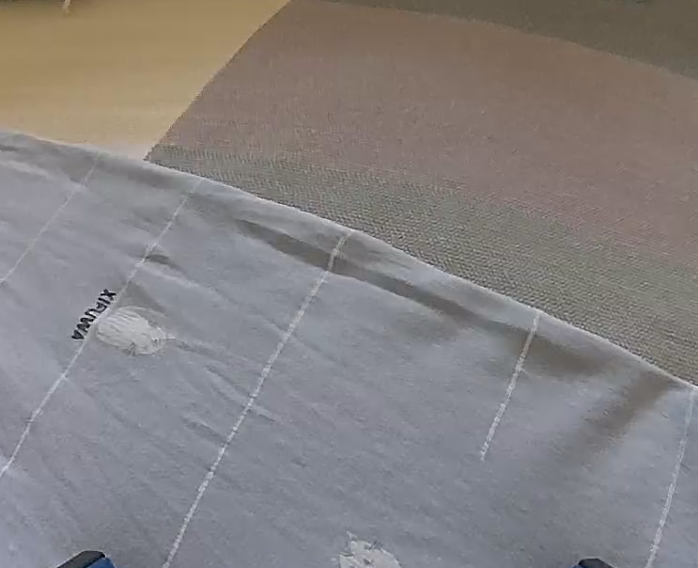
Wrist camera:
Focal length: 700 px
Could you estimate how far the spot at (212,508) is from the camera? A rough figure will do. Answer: roughly 0.15 m
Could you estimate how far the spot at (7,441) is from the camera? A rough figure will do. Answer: roughly 0.16 m
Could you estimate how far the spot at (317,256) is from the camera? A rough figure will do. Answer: roughly 0.20 m
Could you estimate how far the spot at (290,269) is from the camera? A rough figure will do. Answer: roughly 0.20 m
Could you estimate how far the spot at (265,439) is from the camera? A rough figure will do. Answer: roughly 0.16 m
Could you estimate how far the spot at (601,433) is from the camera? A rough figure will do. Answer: roughly 0.16 m
